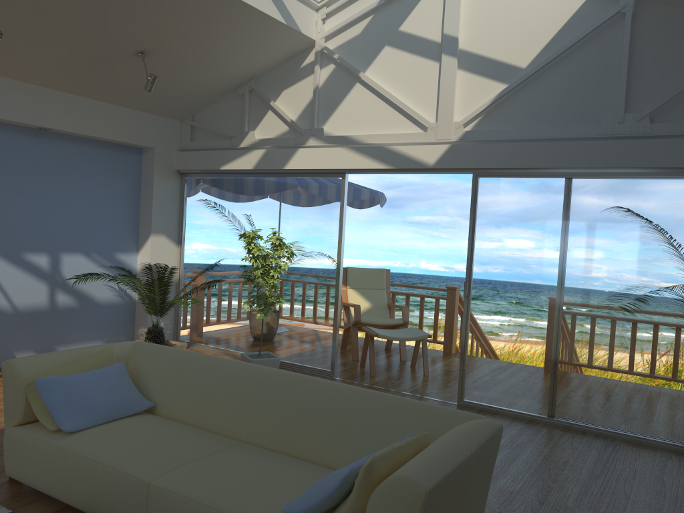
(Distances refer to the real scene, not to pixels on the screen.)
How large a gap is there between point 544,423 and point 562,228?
154cm

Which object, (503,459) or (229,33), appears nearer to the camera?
(503,459)

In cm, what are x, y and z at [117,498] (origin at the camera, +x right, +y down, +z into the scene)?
(-97, 104, 255)

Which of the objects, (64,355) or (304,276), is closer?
(64,355)

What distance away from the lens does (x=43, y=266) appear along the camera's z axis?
18.6 feet

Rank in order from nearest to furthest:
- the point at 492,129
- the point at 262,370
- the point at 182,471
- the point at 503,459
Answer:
the point at 182,471 < the point at 262,370 < the point at 503,459 < the point at 492,129

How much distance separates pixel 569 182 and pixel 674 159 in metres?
0.72

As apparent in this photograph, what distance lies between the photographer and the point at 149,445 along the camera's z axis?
279 centimetres

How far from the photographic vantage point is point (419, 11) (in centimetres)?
524

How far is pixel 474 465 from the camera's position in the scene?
225 centimetres

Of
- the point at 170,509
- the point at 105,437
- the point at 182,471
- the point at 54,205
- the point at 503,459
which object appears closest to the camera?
the point at 170,509

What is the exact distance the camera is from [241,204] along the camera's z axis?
636cm

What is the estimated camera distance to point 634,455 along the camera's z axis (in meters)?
4.08

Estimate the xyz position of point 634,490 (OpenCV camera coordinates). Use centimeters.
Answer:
(172, 138, 348)

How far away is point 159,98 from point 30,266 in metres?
2.08

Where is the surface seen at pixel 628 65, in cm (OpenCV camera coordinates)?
(211, -141, 438)

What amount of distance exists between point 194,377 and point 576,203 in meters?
3.10

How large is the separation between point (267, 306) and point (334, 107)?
6.62 feet

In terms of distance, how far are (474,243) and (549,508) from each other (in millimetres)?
2308

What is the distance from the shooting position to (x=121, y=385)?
326cm

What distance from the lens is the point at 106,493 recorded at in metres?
2.59

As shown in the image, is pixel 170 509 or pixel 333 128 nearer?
pixel 170 509

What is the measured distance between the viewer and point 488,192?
4902 millimetres
